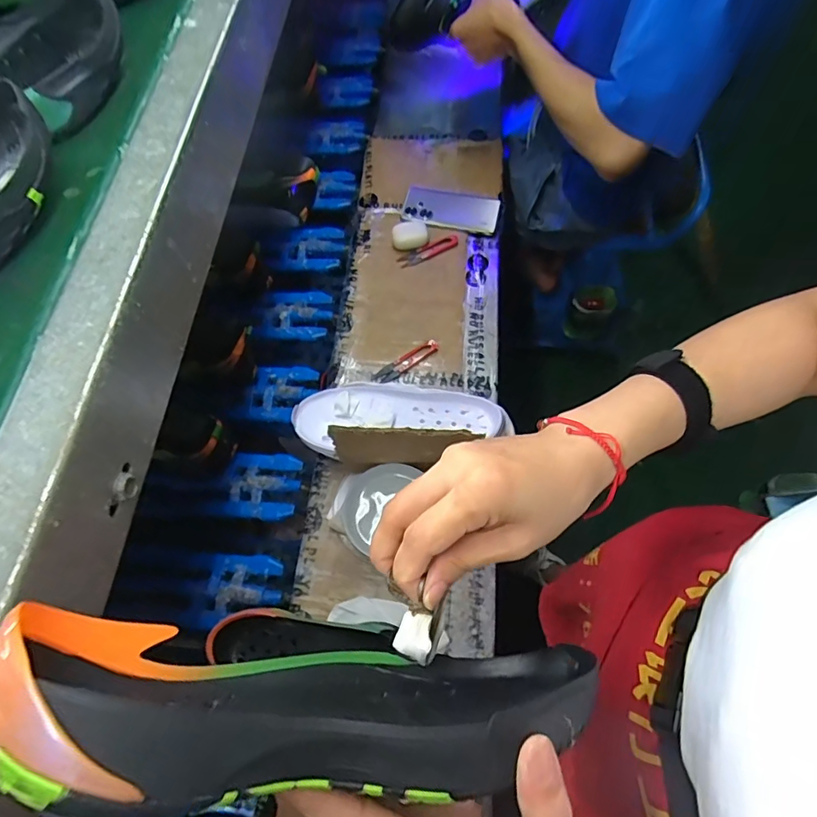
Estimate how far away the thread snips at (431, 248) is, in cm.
76.4
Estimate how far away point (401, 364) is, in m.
0.68
